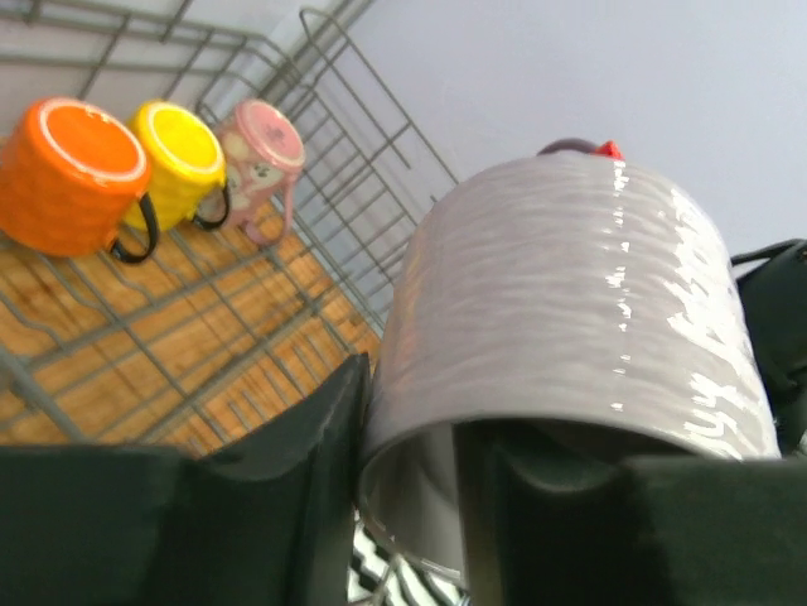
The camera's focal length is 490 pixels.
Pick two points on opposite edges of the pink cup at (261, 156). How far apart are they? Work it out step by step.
True size: about 16.6 cm
Edge pixels: (256, 100), (270, 243)
Size in the image = sqrt((270 - 256)^2 + (243 - 100)^2) = 144 px
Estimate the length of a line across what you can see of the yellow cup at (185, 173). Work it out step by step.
True size: about 12.5 cm
Edge pixels: (165, 103), (202, 228)
Size in the image = sqrt((202 - 165)^2 + (228 - 103)^2) = 130 px
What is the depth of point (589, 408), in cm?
8.3
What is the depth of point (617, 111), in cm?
60.2
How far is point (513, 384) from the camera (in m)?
0.088
